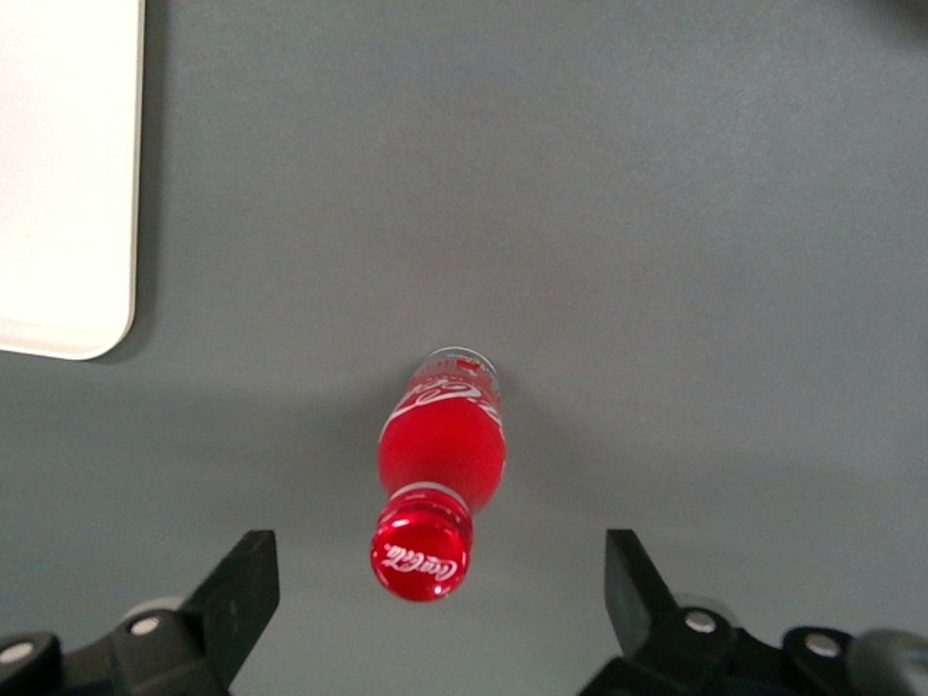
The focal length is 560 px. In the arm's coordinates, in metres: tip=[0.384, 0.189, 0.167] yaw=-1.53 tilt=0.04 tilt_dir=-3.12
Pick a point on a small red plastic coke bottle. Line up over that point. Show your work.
Small red plastic coke bottle: pixel (442, 445)
Going straight down, the gripper lands at: (435, 540)
Gap right in the image ≈ -0.001 m
Gap up in the image ≈ 0.010 m
Image right, in the arm's axes = (cos(yaw), sin(yaw)) = (cos(-1.53), sin(-1.53)) = (0.041, -0.999)
Image up, in the arm's axes = (-sin(yaw), cos(yaw)) = (0.999, 0.041)
Move = gap right × image right + gap up × image up = -0.001 × (0.041, -0.999) + 0.010 × (0.999, 0.041) = (0.010, 0.001) m
Target = tip + move = (0.384, 0.189) + (0.010, 0.001) = (0.394, 0.190) m
Distance to move = √(0.010² + 0.001²) = 0.010 m
Lined up before moving (within 0.02 m)? 0.010 < 0.02, so yes
